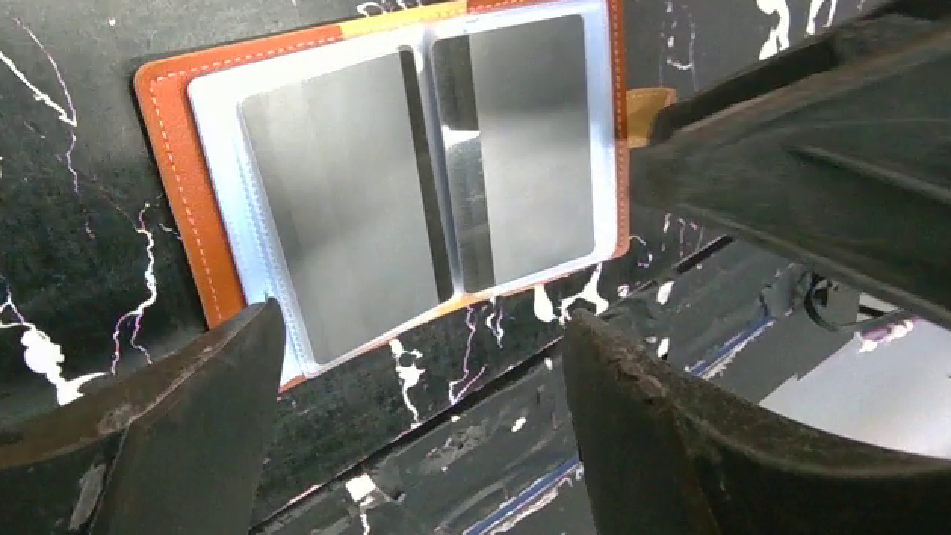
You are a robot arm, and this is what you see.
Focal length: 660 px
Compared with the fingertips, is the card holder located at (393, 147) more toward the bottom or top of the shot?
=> Top
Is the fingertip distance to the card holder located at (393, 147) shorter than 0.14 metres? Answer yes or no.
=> Yes
